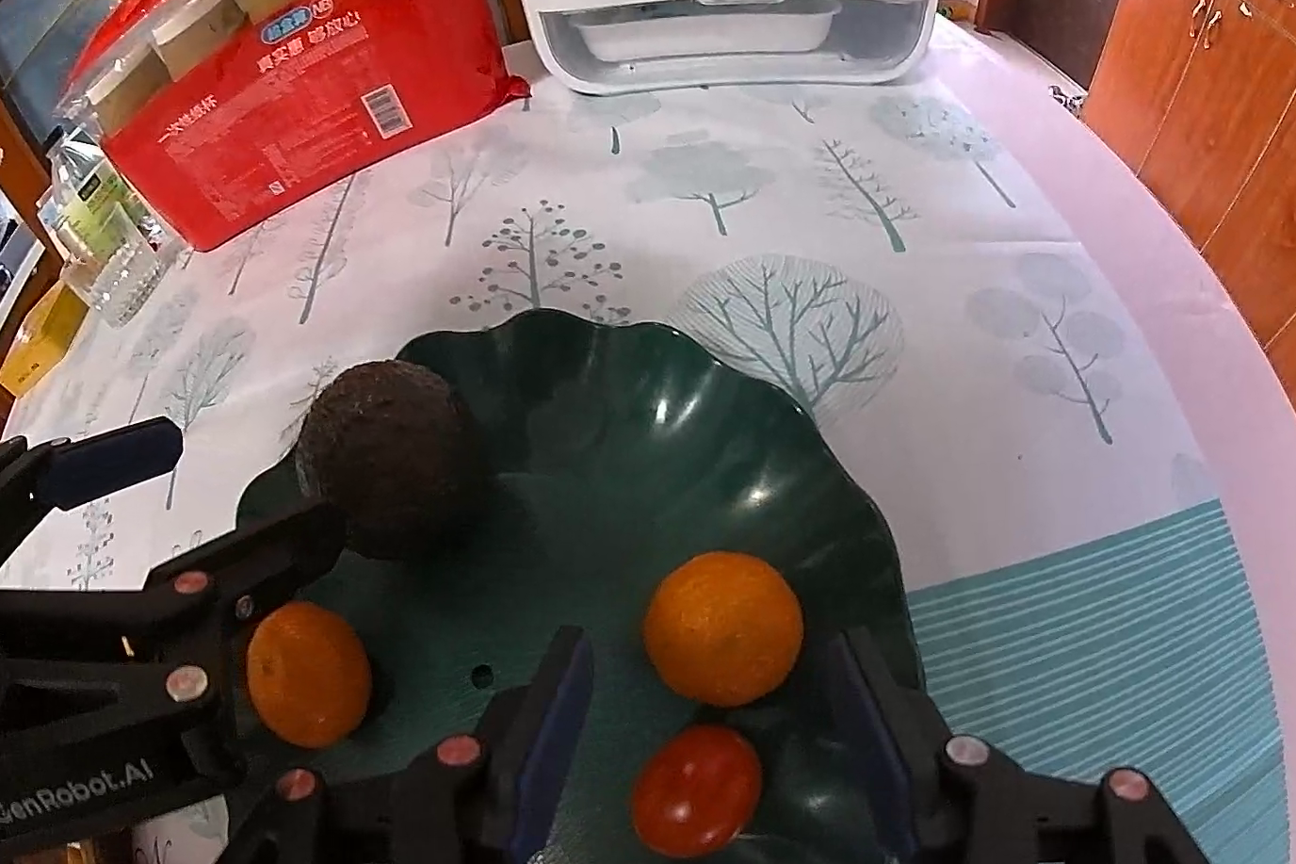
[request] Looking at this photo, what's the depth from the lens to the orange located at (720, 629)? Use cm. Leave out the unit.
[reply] 13.4
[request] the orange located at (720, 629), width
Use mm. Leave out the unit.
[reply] 39
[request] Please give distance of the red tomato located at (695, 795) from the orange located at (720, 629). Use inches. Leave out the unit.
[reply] 1.6
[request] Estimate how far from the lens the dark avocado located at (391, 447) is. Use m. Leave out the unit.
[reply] 0.140
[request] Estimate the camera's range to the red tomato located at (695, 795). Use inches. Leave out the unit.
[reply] 4.8
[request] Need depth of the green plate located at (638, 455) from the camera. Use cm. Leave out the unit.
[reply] 18.3
